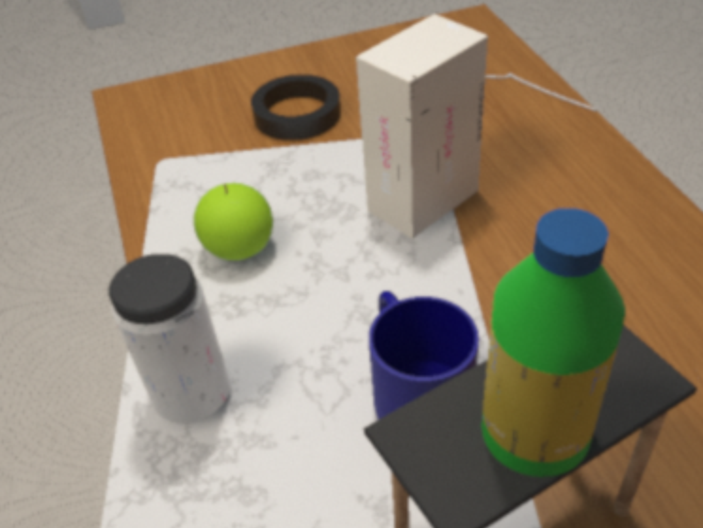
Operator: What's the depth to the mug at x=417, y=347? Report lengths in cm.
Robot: 62.8
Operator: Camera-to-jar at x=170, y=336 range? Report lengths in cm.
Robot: 54.1
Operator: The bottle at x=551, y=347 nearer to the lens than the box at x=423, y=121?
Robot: Yes.
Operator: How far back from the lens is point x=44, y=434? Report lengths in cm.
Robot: 152.7
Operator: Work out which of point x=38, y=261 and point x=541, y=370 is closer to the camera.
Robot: point x=541, y=370
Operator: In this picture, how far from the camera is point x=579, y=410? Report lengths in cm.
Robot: 36.4
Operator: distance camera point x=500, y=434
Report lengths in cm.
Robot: 39.7
